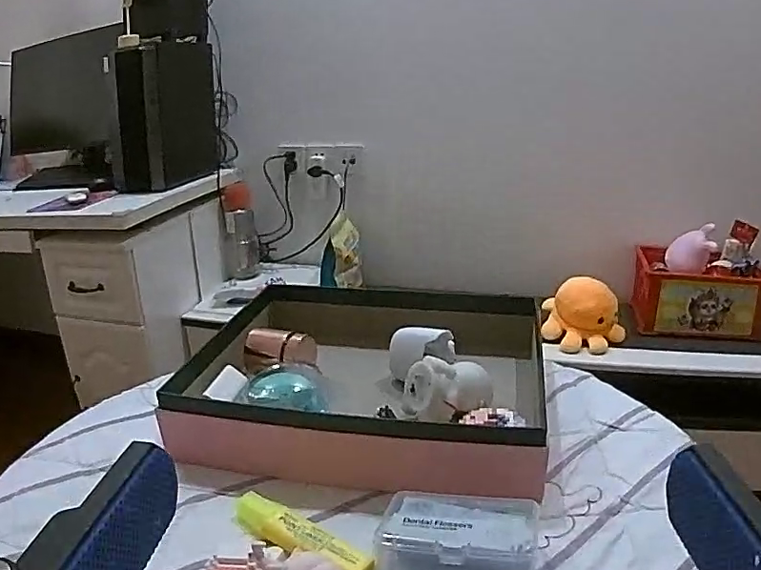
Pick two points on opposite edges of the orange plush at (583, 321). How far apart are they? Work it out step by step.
Real span ≈ 15.5 cm
Edges: (582, 346), (585, 276)
Span in the image = sqrt((585 - 582)^2 + (346 - 276)^2) = 70 px
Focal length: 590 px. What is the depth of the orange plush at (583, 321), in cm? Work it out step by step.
Distance = focal length * real span / span in the image = 590 * 15.5 / 70 = 130.6 cm
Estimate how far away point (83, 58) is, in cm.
143.1
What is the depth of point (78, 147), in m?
1.51
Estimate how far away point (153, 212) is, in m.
1.22
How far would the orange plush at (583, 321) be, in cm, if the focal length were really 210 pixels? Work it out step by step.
Distance = focal length * real span / span in the image = 210 * 15.5 / 70 = 46.5 cm
